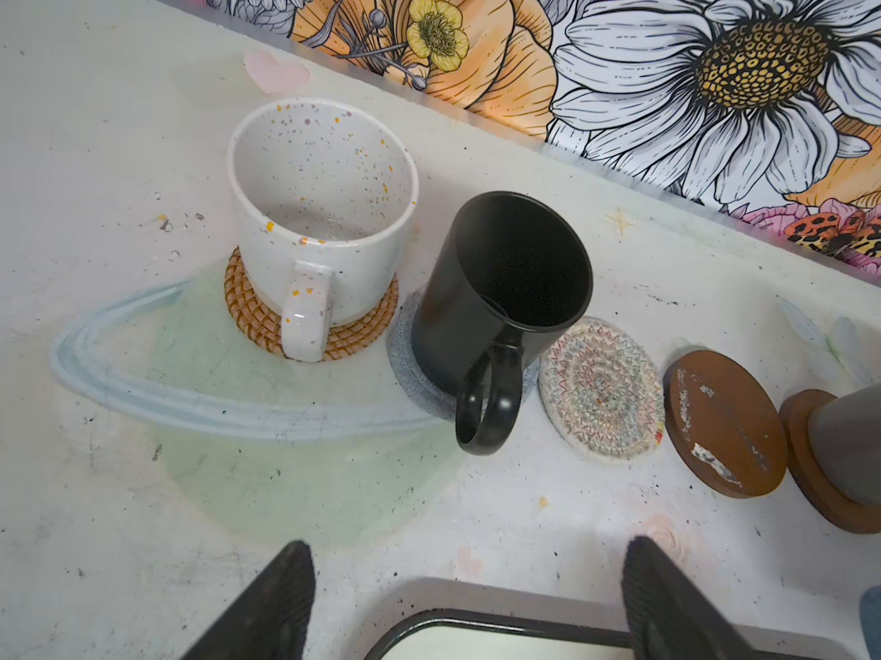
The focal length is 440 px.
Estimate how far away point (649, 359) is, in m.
0.352
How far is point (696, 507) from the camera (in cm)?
31.2
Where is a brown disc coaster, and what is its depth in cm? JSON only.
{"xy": [724, 427], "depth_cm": 33.9}
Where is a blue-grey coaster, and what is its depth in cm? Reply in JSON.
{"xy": [420, 389], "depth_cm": 28.2}
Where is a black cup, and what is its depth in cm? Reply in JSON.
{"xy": [494, 313], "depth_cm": 20.5}
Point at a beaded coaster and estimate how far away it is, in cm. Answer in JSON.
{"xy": [598, 373], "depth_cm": 32.9}
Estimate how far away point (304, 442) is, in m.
0.249
